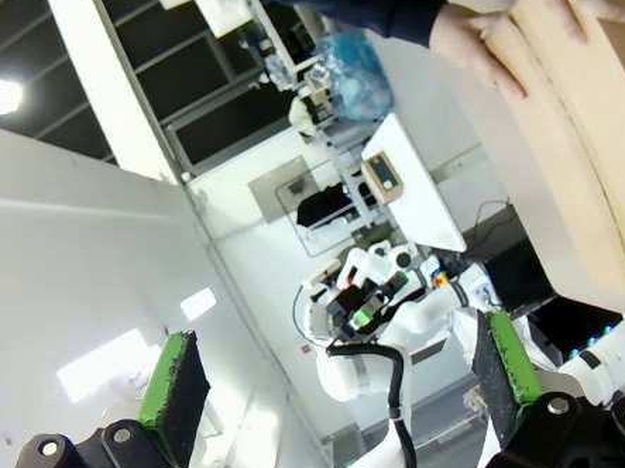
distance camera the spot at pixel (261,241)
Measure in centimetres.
The spot at pixel (261,241) sits about 569.4 cm away.
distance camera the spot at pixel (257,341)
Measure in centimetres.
The spot at pixel (257,341) sits about 537.7 cm away.
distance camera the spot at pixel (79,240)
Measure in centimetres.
The spot at pixel (79,240) sits about 293.9 cm away.
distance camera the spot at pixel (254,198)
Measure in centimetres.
The spot at pixel (254,198) sits about 568.5 cm away.
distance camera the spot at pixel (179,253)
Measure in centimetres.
The spot at pixel (179,253) sits about 467.2 cm away.
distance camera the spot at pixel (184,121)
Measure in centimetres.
The spot at pixel (184,121) sits about 559.4 cm away.
